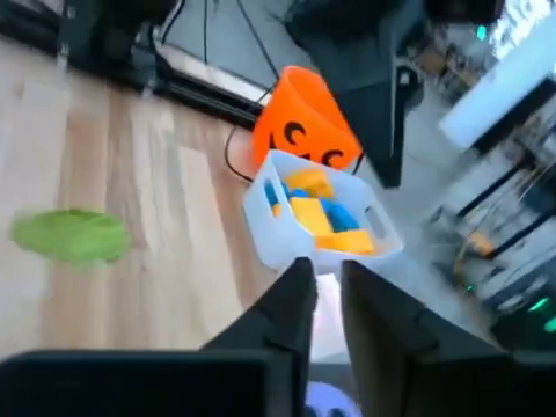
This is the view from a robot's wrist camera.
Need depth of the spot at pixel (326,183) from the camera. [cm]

52.5 cm from the camera.

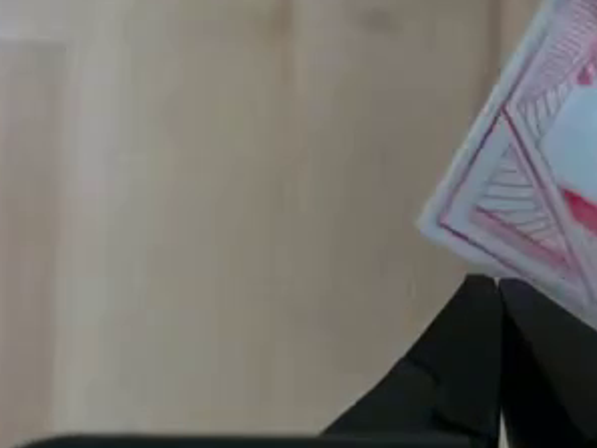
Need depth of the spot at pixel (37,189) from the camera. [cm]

15.8 cm from the camera.

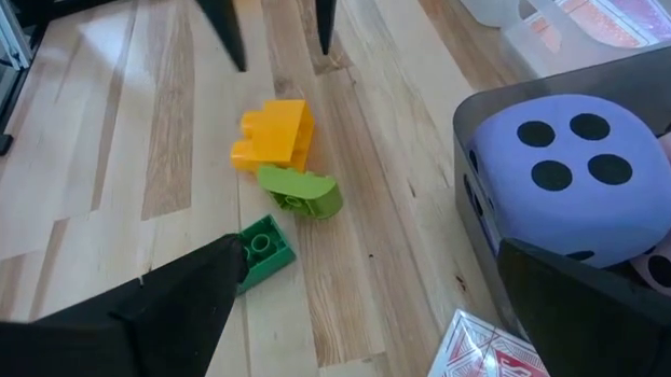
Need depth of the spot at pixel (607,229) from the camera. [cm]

15.2 cm from the camera.

